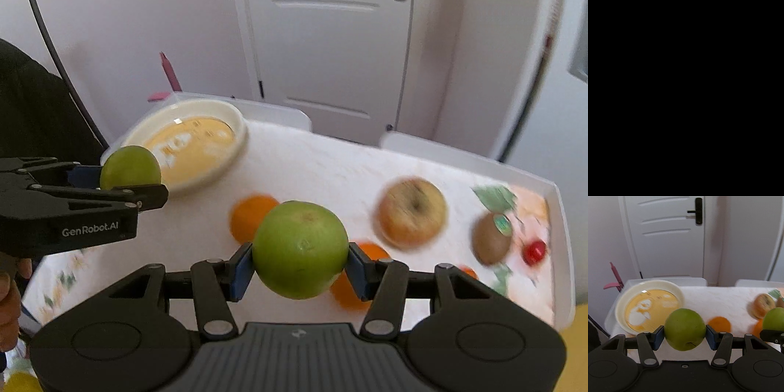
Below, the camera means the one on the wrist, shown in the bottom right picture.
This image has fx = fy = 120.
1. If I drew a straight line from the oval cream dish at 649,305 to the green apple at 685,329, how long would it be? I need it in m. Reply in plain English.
In the real scene, the oval cream dish at 649,305 and the green apple at 685,329 are separated by 0.240 m, point to point.
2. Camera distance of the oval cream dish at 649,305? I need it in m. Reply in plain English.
In this image, the depth of the oval cream dish at 649,305 is roughly 0.331 m.
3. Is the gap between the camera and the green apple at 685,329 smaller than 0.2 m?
yes
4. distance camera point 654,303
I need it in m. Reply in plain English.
The camera sees point 654,303 at a depth of 0.338 m.
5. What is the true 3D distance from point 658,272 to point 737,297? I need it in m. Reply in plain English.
Going straight from point 658,272 to point 737,297 covers 1.165 m.
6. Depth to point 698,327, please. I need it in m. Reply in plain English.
The estimated depth of point 698,327 from the camera is 0.121 m.
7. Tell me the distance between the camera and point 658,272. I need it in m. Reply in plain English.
The distance between the camera and point 658,272 comes out to 1.374 m.
